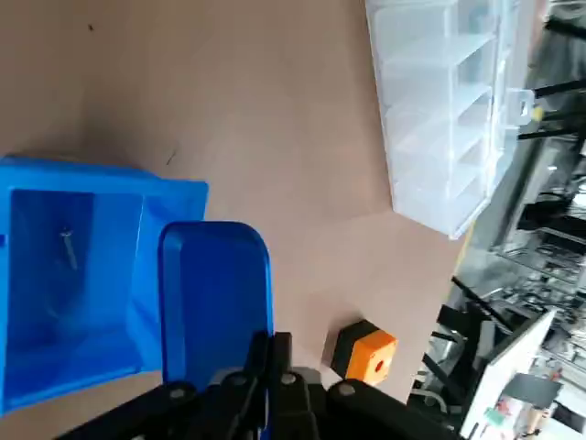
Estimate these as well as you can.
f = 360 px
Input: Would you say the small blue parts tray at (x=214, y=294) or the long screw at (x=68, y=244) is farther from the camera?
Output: The long screw sits farther back.
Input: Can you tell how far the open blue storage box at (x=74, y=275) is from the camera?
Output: It's about 26.8 centimetres away.
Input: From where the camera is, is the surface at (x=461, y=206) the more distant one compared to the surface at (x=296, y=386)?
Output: Yep.
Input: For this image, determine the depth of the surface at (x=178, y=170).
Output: About 29.6 centimetres.
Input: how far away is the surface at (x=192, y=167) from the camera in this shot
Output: The depth is 30.3 centimetres.
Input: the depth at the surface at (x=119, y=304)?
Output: Close to 29.8 centimetres.
